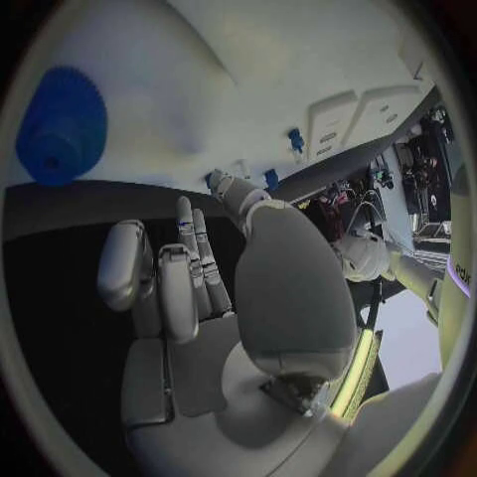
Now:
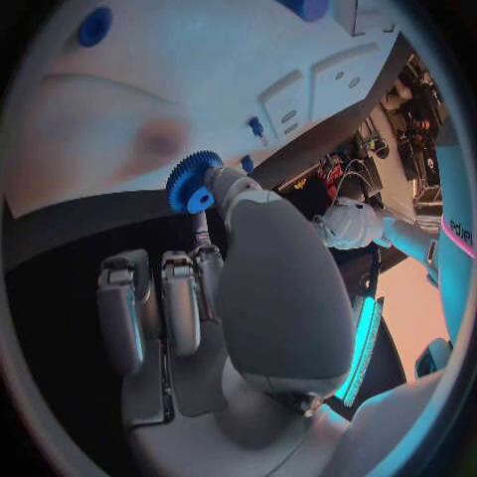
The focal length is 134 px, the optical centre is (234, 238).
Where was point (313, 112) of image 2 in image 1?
[348, 139]
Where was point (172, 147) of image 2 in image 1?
[200, 138]
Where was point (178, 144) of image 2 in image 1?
[209, 137]
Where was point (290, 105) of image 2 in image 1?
[333, 127]
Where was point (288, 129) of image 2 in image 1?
[322, 150]
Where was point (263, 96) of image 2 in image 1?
[313, 110]
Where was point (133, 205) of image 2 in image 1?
[138, 199]
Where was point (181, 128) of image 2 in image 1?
[219, 116]
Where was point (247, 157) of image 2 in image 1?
[273, 171]
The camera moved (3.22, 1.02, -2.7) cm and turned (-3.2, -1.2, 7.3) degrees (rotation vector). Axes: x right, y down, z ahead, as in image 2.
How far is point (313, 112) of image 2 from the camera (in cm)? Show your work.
Match in image 1: (348, 139)
Lens distortion: too large to triangulate
Depth by eye ~ 15.7 cm
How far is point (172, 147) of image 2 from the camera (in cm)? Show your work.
Match in image 1: (200, 138)
Lens distortion: too large to triangulate
Depth by eye ~ 12.3 cm
